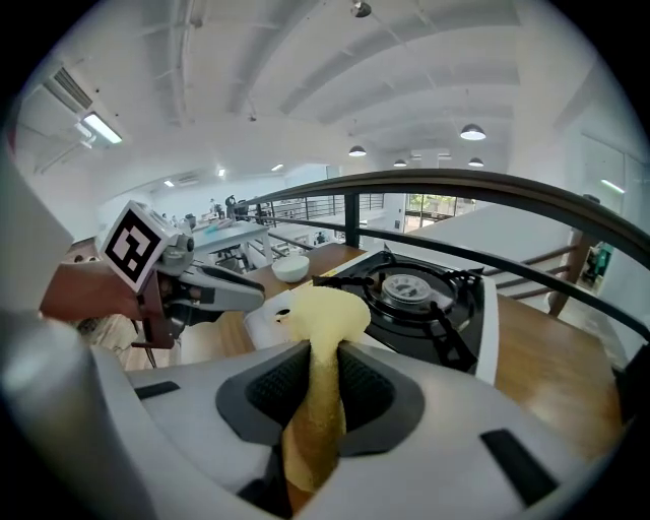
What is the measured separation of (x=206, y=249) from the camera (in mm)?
924

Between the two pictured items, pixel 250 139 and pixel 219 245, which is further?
pixel 250 139

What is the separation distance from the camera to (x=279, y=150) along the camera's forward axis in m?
3.68

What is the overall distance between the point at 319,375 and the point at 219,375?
66mm

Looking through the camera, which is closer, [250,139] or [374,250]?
[374,250]

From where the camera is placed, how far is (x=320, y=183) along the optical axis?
718 mm

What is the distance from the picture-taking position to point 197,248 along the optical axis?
0.88m

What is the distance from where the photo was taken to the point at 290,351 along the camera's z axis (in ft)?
0.28

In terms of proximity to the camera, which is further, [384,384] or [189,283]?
[189,283]

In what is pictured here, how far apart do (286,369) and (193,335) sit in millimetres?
296

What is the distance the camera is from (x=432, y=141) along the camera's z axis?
12.333 ft

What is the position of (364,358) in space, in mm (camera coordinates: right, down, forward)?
(22, 53, 77)

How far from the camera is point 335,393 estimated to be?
8.9 centimetres

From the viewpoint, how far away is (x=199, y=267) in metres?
0.17

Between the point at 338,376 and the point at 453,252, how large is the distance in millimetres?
518

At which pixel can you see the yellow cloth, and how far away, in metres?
[323,314], 0.110 metres

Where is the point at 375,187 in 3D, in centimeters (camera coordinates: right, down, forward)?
(18.8, -28.6, 51.1)

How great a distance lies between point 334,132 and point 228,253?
4989 millimetres
